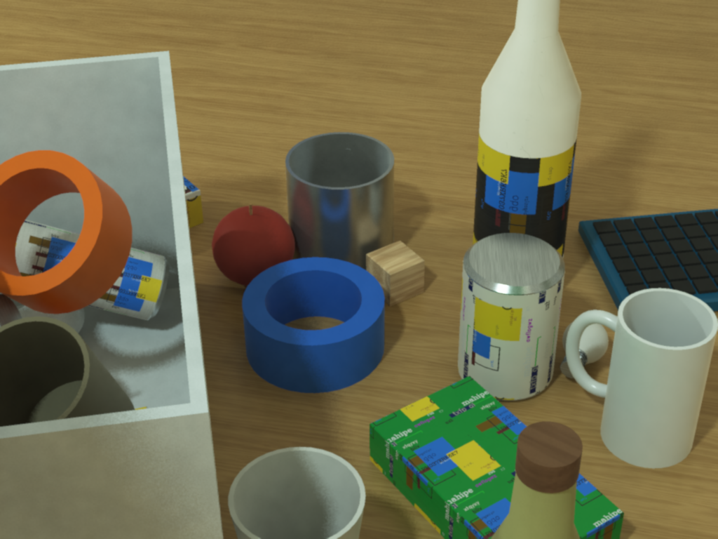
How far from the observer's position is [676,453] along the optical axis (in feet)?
2.828

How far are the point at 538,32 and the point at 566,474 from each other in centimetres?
42.2

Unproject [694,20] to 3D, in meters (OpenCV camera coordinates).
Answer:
(0.402, -0.299, 1.454)

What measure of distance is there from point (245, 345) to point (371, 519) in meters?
0.199

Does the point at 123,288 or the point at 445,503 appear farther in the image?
the point at 123,288

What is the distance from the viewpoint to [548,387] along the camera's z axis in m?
0.936

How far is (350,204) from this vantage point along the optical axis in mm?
994

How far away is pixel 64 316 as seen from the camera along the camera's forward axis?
95.4 cm

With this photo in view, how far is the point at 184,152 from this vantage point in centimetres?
122.0

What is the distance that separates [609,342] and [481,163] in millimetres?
179

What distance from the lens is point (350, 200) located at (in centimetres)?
99.2

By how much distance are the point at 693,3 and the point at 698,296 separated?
0.616 m

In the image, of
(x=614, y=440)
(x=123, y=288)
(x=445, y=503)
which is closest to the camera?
(x=445, y=503)

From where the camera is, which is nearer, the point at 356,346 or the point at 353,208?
the point at 356,346

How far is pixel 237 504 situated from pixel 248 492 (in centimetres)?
1.7

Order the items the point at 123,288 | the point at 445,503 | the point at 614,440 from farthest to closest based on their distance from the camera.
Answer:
the point at 123,288 → the point at 614,440 → the point at 445,503

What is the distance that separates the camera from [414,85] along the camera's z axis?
1.329 metres

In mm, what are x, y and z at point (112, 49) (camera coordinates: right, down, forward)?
(-286, -255, 1406)

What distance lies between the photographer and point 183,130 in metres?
1.256

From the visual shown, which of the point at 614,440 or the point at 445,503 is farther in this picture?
the point at 614,440

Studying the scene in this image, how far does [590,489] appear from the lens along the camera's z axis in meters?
0.801

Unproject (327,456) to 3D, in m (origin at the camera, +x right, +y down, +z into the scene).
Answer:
(-0.020, 0.115, 0.747)

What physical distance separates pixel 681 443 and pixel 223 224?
409 millimetres
